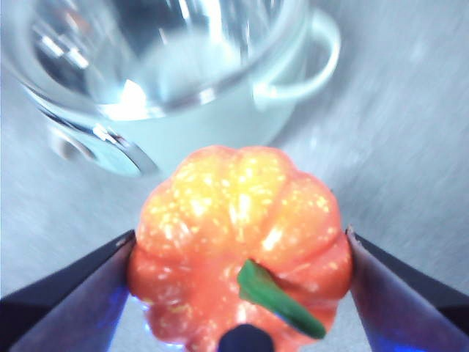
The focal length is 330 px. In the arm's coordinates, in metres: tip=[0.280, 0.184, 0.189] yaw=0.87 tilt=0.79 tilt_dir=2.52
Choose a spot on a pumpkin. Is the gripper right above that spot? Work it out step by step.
Pumpkin: pixel (238, 246)
Where the gripper would land: (240, 238)
Offset right in the image ≈ 0.001 m
Offset up in the image ≈ -0.009 m
Image right, in the arm's axes = (cos(yaw), sin(yaw)) = (cos(0.87), sin(0.87)) = (0.645, 0.764)
Image up, in the arm's axes = (-sin(yaw), cos(yaw)) = (-0.764, 0.645)
Move = offset right · image right + offset up · image up = 0.001 · (0.645, 0.764) + (-0.009) · (-0.764, 0.645) = (0.008, -0.005) m
Target = tip + move = (0.280, 0.184) + (0.008, -0.005) = (0.288, 0.179) m
Distance to move = √(0.008² + (-0.005)²) = 0.009 m
Lined up (within 0.02 m)? 0.009 < 0.02, so yes
